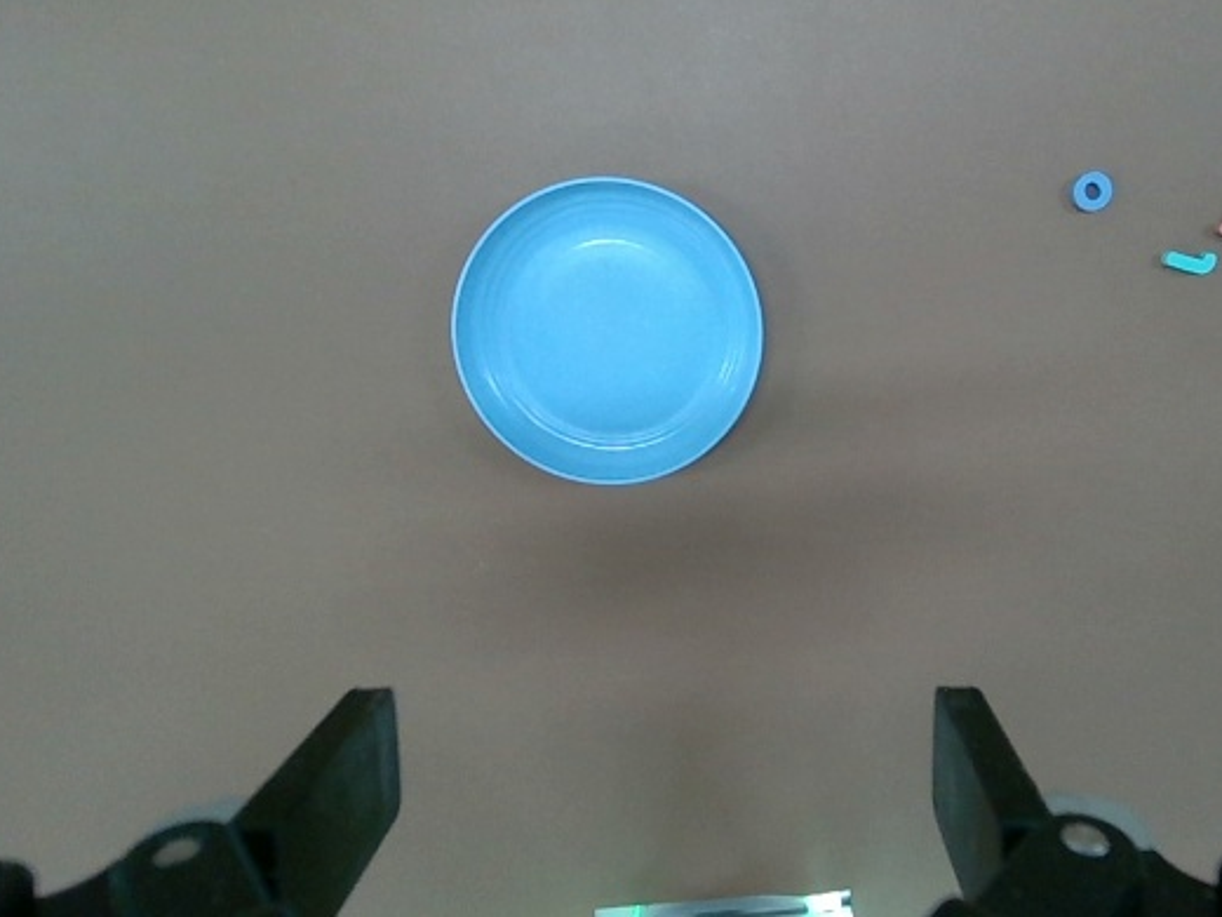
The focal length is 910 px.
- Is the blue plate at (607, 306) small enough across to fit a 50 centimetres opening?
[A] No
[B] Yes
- [B]
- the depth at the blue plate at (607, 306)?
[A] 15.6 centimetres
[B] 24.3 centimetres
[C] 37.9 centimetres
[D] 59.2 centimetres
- [D]
